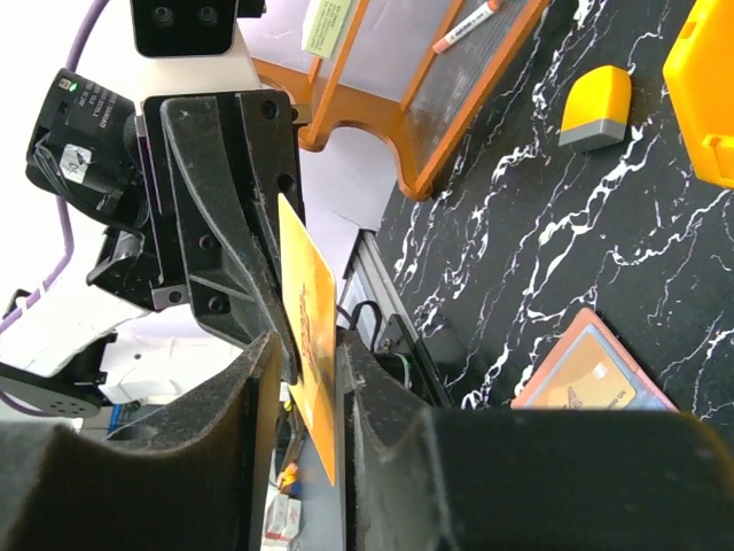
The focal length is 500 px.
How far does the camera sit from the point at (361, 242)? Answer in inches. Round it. 33 in
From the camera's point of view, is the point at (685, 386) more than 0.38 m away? nope
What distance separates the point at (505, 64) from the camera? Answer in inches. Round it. 19 in
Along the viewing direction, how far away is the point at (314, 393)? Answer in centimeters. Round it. 16 cm
